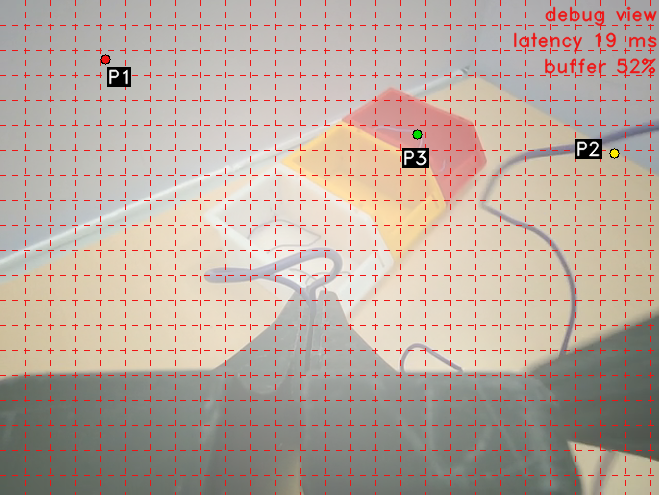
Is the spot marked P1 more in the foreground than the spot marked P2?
Yes.
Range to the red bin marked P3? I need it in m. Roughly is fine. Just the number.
0.61
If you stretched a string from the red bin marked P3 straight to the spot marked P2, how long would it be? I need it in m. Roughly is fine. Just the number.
0.34
